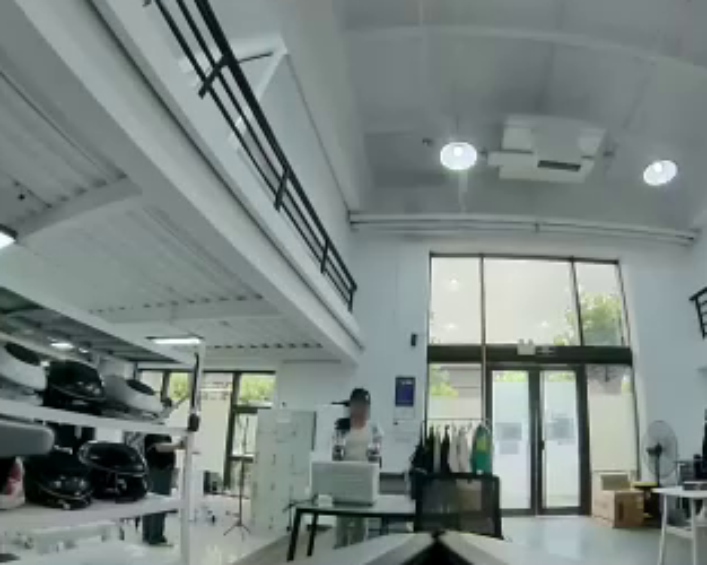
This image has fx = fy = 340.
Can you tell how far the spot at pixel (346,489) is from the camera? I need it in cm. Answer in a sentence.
The range from the camera to the spot at pixel (346,489) is 192.3 cm.
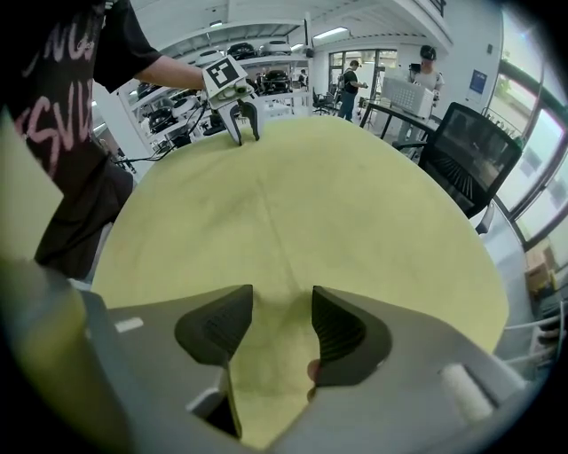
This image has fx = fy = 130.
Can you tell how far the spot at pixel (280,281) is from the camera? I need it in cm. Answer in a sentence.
The range from the camera to the spot at pixel (280,281) is 12.2 cm.
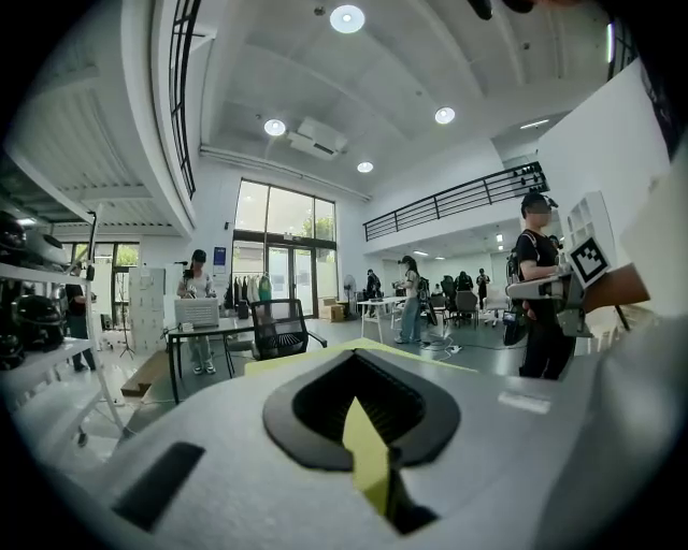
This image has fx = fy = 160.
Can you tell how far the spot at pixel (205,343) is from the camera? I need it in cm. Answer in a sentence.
The range from the camera to the spot at pixel (205,343) is 157.4 cm.
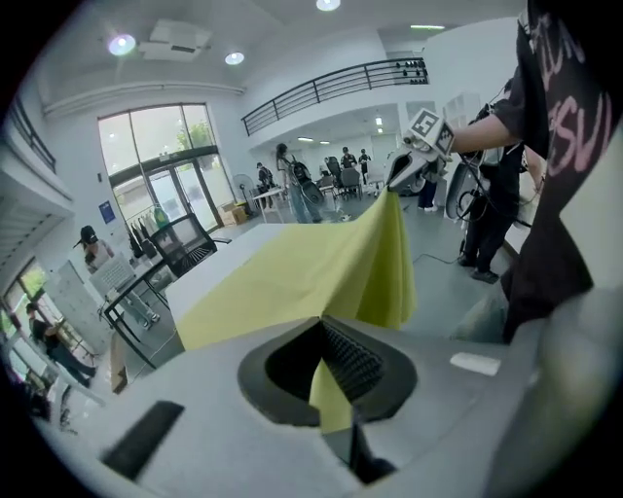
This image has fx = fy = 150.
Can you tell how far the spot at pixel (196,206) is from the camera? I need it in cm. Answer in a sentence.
The range from the camera to the spot at pixel (196,206) is 356.9 cm.
